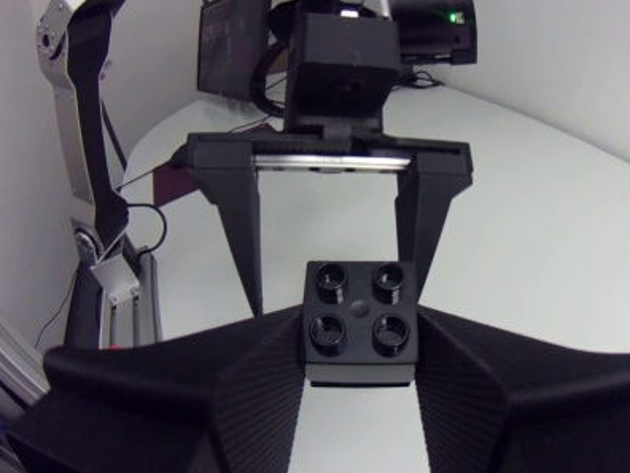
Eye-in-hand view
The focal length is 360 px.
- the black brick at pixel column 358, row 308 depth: 100 mm.
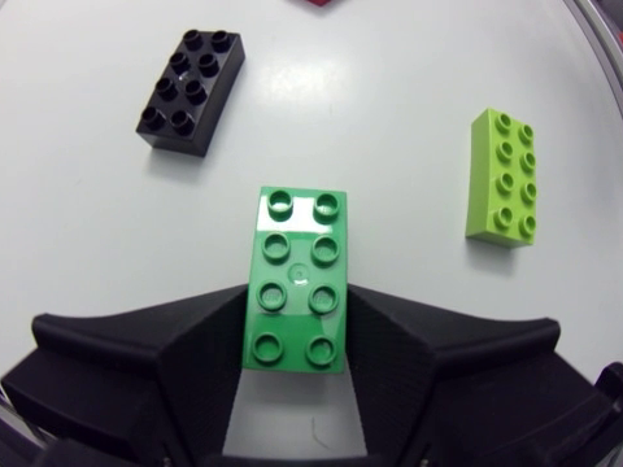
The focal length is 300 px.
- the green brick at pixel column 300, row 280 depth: 93 mm.
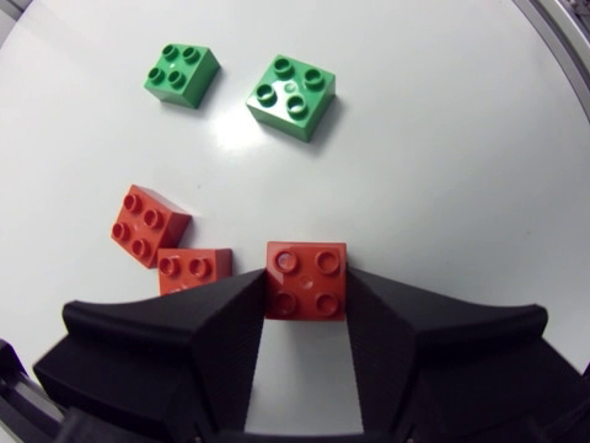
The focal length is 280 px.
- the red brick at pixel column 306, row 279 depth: 107 mm.
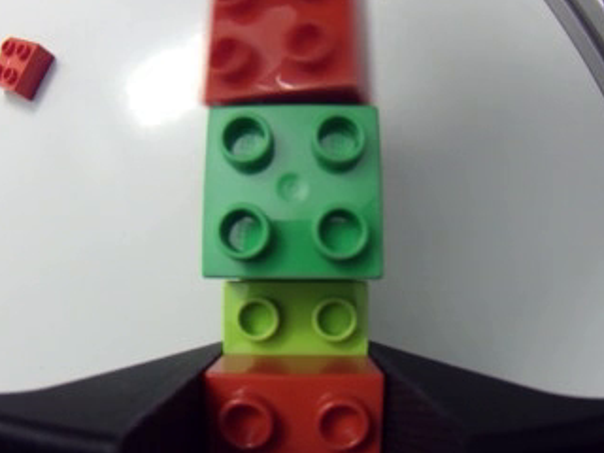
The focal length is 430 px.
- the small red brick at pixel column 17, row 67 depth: 196 mm.
